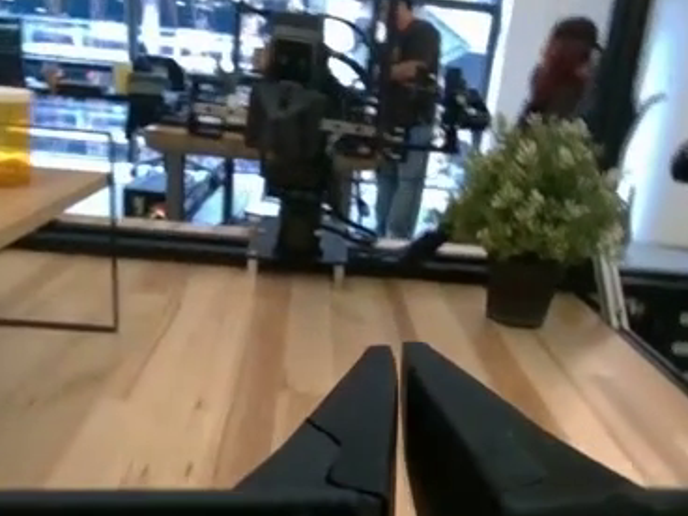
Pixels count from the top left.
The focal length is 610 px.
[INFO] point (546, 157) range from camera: 58 cm
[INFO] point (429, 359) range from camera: 10 cm
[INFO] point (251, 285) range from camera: 71 cm
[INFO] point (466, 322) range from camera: 66 cm
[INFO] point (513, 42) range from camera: 398 cm
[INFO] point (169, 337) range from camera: 55 cm
